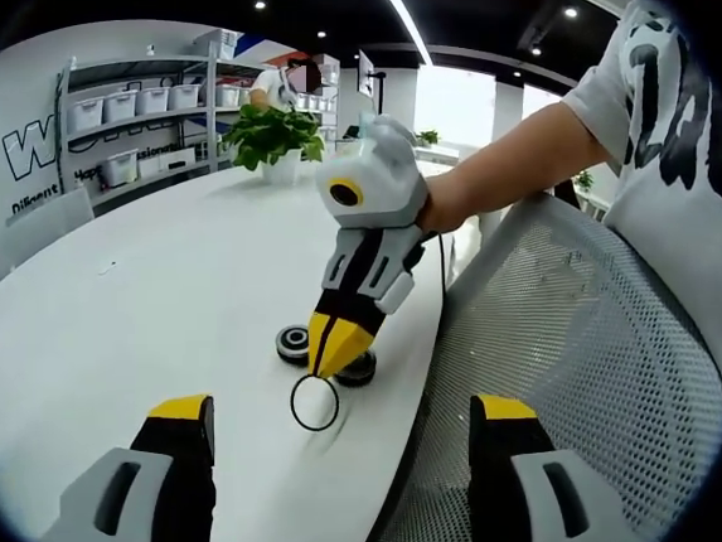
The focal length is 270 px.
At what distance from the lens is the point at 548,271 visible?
8.14 inches

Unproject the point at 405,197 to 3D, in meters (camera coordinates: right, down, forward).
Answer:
(0.032, -0.053, 0.184)

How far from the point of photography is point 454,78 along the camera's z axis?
4.110m

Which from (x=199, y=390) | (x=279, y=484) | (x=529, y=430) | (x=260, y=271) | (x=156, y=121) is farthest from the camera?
(x=156, y=121)

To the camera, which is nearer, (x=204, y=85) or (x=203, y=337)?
(x=203, y=337)

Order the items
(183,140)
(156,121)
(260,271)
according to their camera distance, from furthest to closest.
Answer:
(183,140) > (156,121) > (260,271)

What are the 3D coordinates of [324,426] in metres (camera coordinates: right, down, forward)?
(-0.029, 0.125, 0.188)

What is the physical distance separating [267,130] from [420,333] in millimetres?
791

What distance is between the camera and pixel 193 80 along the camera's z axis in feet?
6.314

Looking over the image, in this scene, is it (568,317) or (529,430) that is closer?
(529,430)

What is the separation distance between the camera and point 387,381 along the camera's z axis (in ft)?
0.767

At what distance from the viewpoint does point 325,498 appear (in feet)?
0.447

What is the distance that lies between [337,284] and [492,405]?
0.155 meters

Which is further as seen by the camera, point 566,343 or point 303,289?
point 303,289

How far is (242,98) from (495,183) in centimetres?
307.9

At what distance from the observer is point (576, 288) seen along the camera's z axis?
165mm

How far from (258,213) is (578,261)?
2.082 ft

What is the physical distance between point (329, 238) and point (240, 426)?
0.370 m

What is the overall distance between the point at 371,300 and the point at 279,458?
0.142 metres

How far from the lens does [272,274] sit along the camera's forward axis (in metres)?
0.381

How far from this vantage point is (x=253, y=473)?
14.5cm

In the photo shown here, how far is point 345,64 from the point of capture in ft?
14.867

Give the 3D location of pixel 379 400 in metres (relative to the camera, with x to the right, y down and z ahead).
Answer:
(0.017, 0.113, 0.215)
